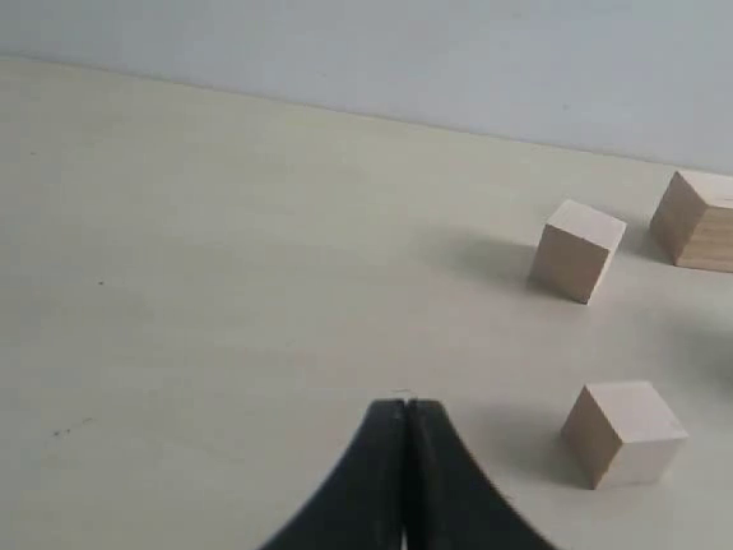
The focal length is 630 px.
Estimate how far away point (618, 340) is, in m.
0.431
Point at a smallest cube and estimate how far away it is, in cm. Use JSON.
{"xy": [624, 430], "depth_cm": 31.0}
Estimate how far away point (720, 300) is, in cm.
49.3
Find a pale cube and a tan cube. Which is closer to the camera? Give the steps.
Pale cube: at (580, 248), depth: about 43.7 cm
Tan cube: at (711, 220), depth: about 49.9 cm
Depths: 43.7 < 49.9
Closer to the camera: pale cube
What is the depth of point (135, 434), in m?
0.307
